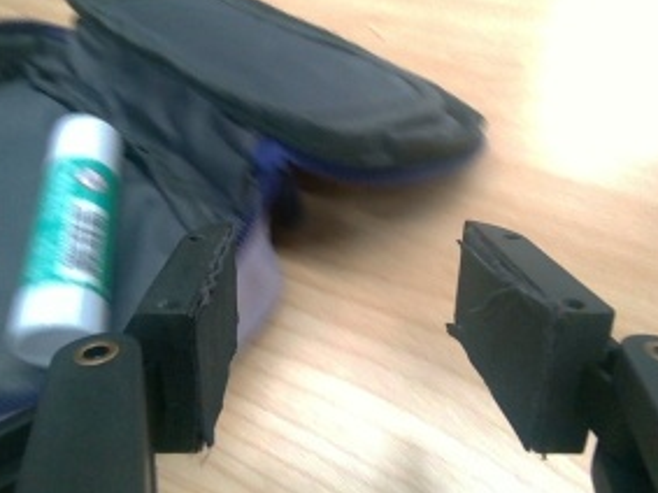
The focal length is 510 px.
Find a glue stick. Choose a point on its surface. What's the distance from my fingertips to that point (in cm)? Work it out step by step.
Where the fingertips would meet: pixel (346, 261), depth: about 11.2 cm
Glue stick: pixel (59, 312), depth: about 14.3 cm
Ahead = object depth - fingertip depth = 14.3 - 11.2 = 3.1 cm
Right of the fingertips: about -7.9 cm
Down from the fingertips: about 1.6 cm
Distance = sqrt(ahead^2 + right^2 + down^2) = sqrt(3.1^2 + (-7.9)^2 + 1.6^2) = 8.6 cm
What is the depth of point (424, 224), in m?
0.19
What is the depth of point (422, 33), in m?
0.28
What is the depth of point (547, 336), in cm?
7.0
